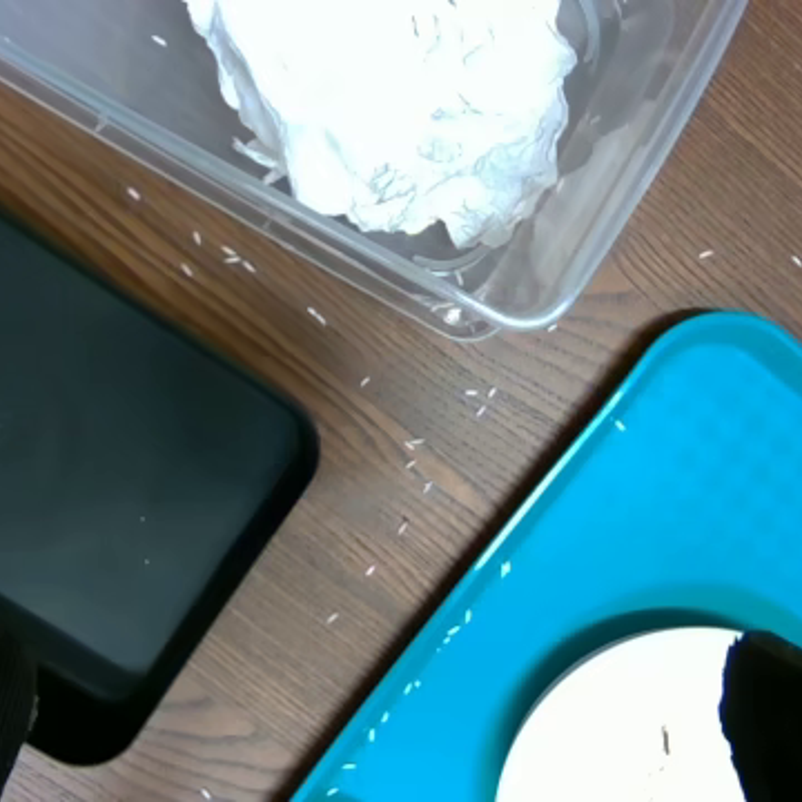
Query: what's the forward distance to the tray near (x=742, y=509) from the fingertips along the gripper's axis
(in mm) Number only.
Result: 228
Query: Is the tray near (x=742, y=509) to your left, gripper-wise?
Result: No.
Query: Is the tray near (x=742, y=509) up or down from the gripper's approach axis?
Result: down
